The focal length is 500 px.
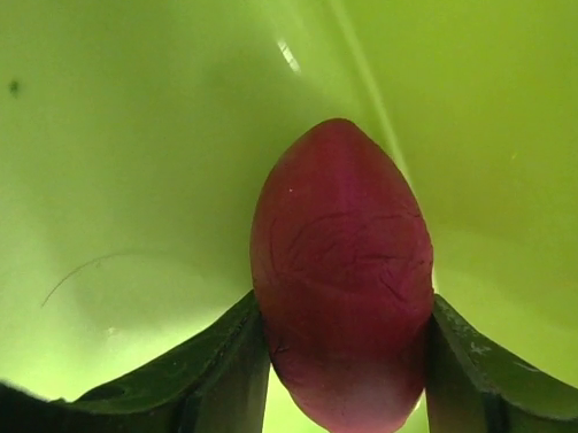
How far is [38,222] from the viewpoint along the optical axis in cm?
12.4

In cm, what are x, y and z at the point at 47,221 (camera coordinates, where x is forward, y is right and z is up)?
(12.4, -5.6, -0.1)

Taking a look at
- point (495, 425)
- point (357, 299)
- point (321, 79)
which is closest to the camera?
point (495, 425)

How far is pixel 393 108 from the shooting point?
0.132 m

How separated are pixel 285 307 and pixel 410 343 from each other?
0.104 feet

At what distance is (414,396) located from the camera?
0.126 metres

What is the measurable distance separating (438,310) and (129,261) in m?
0.081

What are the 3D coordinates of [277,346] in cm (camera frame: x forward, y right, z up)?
(12.4, -0.3, -3.3)

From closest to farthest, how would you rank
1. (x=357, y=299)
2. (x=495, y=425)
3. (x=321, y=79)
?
(x=495, y=425) < (x=357, y=299) < (x=321, y=79)

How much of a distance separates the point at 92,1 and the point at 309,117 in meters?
0.057

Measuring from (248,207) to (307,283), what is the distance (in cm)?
3.7

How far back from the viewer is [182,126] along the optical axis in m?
0.126

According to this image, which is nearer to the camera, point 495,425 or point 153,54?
point 495,425

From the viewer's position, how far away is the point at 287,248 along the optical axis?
0.114 metres

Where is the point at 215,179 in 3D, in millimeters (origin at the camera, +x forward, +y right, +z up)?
(135, -19, 10)

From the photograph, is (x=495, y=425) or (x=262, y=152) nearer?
(x=495, y=425)

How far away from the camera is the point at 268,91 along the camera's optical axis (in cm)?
13.1

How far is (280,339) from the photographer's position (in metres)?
0.122

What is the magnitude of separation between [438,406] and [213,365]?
0.056m

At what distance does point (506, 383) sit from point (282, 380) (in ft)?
0.225

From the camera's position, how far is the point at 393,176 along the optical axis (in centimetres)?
11.8

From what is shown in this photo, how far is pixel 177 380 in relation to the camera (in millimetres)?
81

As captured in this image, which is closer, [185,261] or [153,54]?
[153,54]
